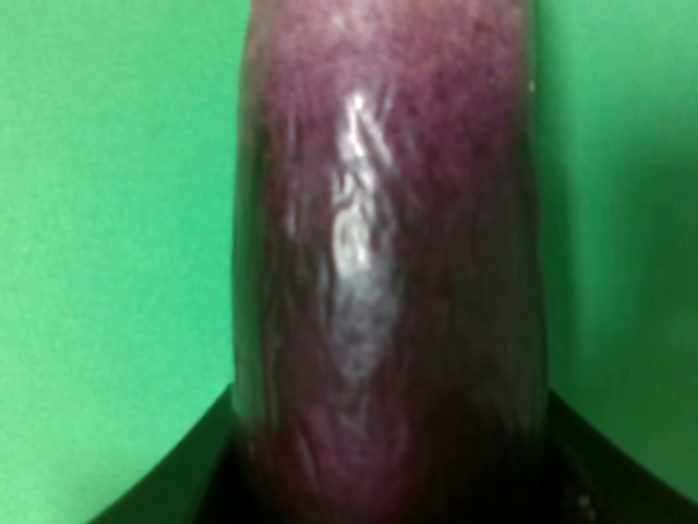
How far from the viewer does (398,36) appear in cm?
7.9

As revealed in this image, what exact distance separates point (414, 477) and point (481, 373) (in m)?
0.015

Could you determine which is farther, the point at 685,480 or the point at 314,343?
the point at 685,480

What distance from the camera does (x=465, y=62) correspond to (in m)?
0.081

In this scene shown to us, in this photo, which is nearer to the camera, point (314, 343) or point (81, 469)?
point (314, 343)

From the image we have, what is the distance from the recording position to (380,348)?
3.11 inches

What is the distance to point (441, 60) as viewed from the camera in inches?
3.15

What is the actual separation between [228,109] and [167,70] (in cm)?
1.2

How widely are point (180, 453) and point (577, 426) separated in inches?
2.18

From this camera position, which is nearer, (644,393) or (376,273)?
(376,273)

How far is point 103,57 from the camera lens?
0.111 m

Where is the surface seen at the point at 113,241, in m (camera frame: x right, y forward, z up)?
(-0.042, 0.119, 0.003)

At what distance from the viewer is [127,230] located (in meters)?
0.119

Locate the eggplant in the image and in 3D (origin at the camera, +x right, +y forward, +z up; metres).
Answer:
[388, 262], at (0.005, 0.079, -0.001)

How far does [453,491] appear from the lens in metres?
0.082

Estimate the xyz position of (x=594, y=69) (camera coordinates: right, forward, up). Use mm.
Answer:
(41, 110, 31)

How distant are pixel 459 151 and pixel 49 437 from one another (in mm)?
100

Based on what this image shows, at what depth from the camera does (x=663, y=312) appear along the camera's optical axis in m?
0.121
